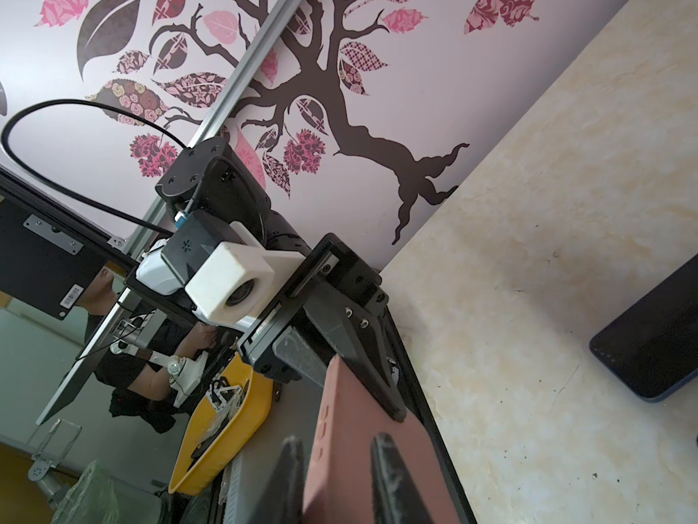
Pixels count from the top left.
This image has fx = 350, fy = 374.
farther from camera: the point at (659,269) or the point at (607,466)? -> the point at (659,269)
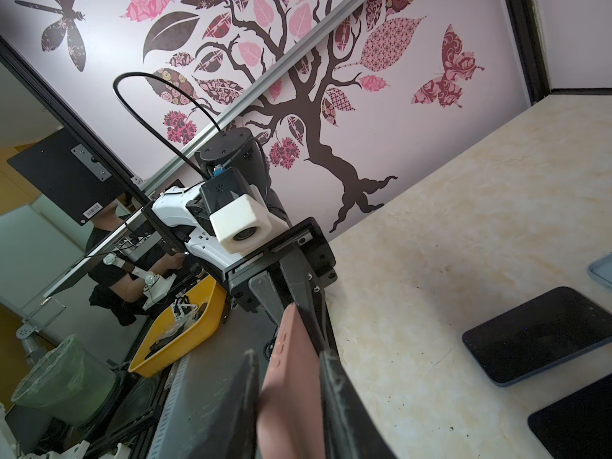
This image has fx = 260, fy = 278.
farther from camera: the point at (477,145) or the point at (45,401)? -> the point at (45,401)
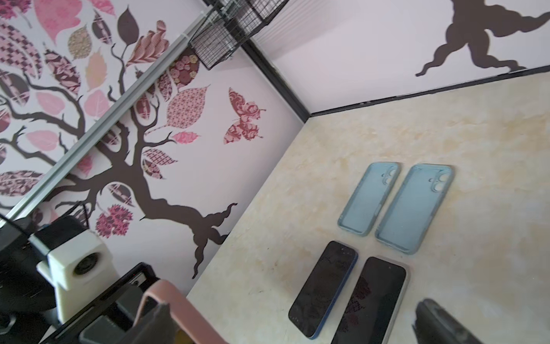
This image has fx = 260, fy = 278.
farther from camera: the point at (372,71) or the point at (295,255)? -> the point at (372,71)
